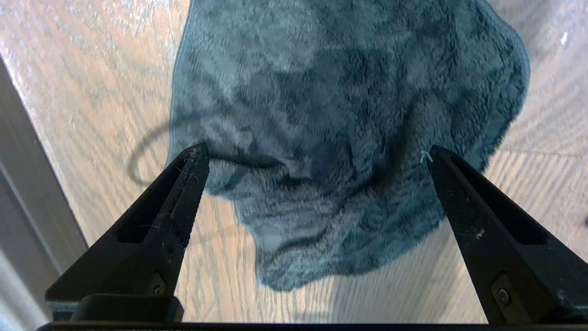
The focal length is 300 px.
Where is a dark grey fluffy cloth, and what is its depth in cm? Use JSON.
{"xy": [325, 85], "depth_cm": 17.6}
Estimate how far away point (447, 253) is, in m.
0.243
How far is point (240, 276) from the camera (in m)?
0.288
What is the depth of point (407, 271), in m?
0.260
